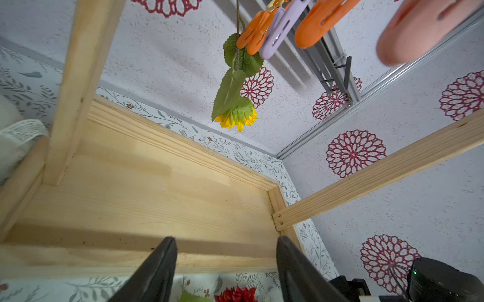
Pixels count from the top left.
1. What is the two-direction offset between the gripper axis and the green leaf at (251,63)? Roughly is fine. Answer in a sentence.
Aligning the claw with the green leaf at (251,63) in the gripper's frame takes 1 inch to the right and 3 inches up.
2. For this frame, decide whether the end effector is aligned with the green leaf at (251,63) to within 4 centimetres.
no
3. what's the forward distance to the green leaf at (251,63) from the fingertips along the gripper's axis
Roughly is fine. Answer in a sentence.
Ignoring sideways offset, the green leaf at (251,63) is ahead of the fingertips along the gripper's pointing direction by 9 inches.
